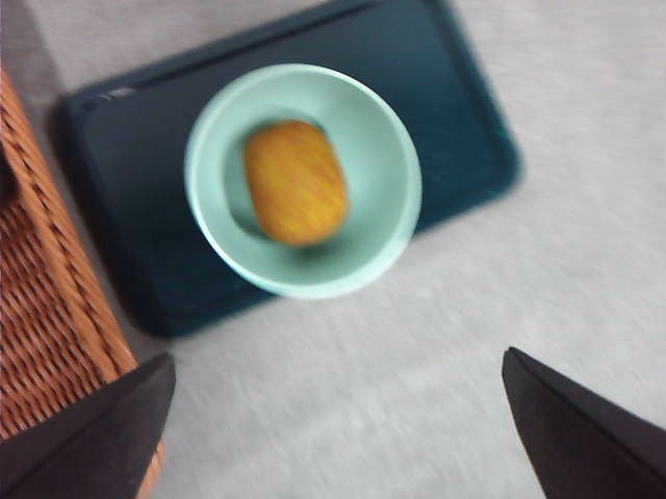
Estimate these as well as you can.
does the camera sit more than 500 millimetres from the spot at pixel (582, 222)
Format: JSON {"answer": false}
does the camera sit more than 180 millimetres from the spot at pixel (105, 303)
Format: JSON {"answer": true}
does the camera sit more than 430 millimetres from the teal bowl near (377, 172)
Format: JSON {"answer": false}
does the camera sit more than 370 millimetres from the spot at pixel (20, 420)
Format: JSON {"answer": false}
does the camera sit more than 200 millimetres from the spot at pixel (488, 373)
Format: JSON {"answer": true}
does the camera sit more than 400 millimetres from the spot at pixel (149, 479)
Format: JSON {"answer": false}
